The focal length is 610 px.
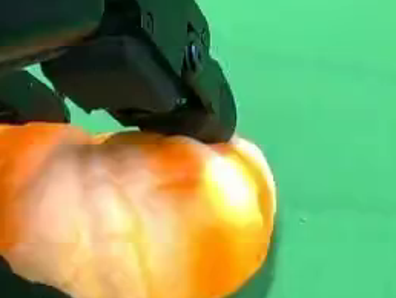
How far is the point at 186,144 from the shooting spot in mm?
156

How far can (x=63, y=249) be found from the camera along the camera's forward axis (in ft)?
0.428

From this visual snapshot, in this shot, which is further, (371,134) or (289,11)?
(289,11)

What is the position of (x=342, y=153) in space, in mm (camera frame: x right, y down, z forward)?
(49, 2, 218)

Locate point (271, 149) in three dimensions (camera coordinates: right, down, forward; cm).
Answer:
(2.5, 0.1, 21.9)

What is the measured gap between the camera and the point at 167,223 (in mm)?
144

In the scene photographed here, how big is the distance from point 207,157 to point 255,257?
30 millimetres

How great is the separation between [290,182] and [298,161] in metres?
0.011

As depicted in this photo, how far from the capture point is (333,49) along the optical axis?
0.273m

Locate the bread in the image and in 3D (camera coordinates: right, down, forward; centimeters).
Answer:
(122, 218), at (-1.8, 1.6, 13.8)

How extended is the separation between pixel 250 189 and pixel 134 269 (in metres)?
0.040

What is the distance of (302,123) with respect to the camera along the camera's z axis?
23.2cm

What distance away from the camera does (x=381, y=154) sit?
217 mm

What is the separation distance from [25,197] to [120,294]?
0.102 feet

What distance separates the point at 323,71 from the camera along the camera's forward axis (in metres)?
0.259

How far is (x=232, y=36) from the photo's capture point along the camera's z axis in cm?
28.5

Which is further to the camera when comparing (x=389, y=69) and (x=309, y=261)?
(x=389, y=69)

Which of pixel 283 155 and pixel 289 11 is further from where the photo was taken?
pixel 289 11
